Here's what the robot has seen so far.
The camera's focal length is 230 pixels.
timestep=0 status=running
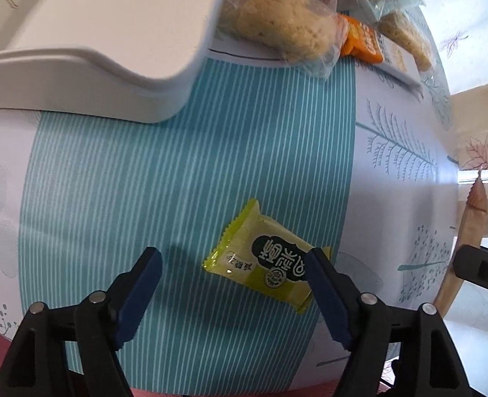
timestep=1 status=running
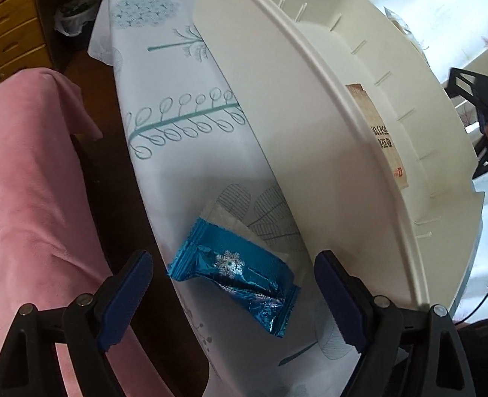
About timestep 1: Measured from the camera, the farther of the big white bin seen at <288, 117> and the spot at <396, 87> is the spot at <396, 87>.
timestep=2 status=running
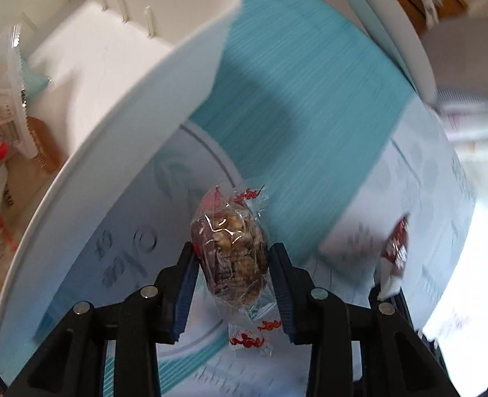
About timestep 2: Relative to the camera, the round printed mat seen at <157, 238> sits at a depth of 0.14m.
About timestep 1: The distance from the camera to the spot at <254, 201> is 0.15m.
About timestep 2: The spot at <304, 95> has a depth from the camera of 0.16m.
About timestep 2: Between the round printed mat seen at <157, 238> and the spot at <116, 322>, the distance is 0.08m.
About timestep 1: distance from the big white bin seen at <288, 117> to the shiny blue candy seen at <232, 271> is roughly 0.09m
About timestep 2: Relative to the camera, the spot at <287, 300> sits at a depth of 0.08m.
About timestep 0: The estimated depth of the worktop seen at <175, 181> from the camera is 0.12m.
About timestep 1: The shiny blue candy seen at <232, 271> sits 0.11m from the camera.
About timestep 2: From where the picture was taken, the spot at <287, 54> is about 0.16m away.
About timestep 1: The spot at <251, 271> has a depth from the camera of 0.12m.
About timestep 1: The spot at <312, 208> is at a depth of 0.13m.
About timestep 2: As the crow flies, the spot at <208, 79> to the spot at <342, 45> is 0.15m.
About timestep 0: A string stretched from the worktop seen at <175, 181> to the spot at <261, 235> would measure 0.06m.
